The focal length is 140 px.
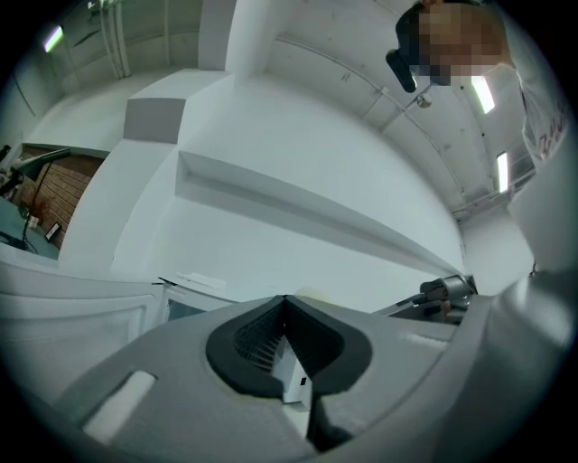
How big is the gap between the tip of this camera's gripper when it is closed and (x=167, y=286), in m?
0.253

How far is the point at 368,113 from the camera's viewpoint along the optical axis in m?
1.257

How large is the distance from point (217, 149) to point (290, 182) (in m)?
0.372

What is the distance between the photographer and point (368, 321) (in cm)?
6.0

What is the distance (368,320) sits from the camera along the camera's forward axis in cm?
6.1

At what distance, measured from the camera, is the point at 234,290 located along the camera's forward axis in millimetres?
529

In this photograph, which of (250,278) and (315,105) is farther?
(315,105)

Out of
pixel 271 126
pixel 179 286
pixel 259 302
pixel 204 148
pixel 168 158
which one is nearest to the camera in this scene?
pixel 259 302

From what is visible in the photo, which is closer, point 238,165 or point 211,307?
point 211,307

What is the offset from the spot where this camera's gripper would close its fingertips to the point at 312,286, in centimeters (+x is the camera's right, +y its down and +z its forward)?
(12.7, 23.5, 53.9)

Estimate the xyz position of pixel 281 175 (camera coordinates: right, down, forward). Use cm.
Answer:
(-2.2, -24.3, 59.4)

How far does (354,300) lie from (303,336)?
0.812 meters

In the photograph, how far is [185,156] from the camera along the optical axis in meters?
0.505

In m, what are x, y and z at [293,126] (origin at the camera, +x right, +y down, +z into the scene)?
(0.051, -0.676, 0.766)

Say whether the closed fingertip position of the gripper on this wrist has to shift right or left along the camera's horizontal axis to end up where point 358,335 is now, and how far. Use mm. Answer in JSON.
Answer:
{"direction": "right", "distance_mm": 26}

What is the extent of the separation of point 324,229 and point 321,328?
74.2cm

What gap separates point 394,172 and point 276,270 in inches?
56.91

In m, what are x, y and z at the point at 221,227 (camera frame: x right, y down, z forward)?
(-0.299, -0.008, 0.596)

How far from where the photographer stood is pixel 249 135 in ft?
2.031

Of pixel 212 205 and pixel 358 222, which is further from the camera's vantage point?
pixel 358 222

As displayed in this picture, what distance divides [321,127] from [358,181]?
0.522m

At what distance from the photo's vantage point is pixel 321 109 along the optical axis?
1.019 meters

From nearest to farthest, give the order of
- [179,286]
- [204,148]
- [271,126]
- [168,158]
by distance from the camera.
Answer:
[179,286]
[168,158]
[204,148]
[271,126]

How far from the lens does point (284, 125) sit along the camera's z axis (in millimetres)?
739

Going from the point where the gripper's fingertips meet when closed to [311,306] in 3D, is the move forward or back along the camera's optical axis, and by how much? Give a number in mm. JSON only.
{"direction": "back", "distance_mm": 23}

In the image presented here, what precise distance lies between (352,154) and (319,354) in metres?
1.147

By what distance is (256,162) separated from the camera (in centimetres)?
57.4
